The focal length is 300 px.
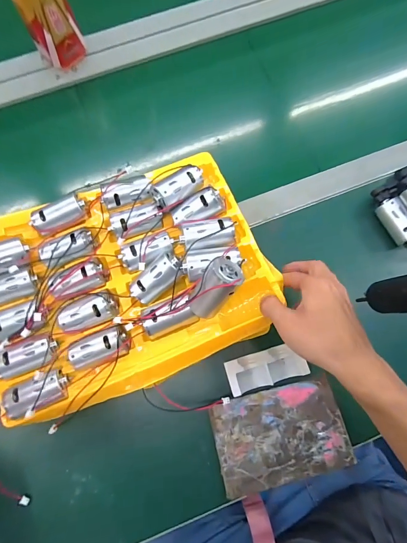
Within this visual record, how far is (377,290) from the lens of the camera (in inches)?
11.75

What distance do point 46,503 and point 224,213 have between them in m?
0.391

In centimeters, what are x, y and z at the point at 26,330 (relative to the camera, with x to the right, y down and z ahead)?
(-19.1, 6.4, 32.9)

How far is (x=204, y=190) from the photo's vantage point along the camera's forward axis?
348 millimetres

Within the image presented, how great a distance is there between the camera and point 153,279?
0.332 meters

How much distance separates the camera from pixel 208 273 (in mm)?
293

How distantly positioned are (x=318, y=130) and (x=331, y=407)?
118.4 cm

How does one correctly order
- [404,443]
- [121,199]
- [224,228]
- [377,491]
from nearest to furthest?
[404,443] < [224,228] < [121,199] < [377,491]

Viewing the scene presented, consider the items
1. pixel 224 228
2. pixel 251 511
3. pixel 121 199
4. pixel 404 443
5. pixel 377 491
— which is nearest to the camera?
pixel 404 443

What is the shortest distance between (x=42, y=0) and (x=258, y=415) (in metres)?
0.603

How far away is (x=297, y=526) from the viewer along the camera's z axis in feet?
1.445

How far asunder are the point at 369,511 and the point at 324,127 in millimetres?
1252

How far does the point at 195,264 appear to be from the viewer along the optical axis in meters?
0.318

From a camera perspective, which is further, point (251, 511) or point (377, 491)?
point (251, 511)

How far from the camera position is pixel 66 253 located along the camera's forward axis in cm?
35.2

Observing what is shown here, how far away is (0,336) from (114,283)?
131 mm

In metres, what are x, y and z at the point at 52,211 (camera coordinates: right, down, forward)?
(-0.179, -0.071, 0.360)

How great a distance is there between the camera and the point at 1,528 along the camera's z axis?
34.0cm

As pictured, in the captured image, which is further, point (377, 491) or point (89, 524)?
point (377, 491)

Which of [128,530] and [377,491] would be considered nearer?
[128,530]

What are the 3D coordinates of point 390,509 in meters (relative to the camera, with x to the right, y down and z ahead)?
(0.241, 0.305, 0.391)

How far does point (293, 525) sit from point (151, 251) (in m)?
0.452

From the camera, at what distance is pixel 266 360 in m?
0.356
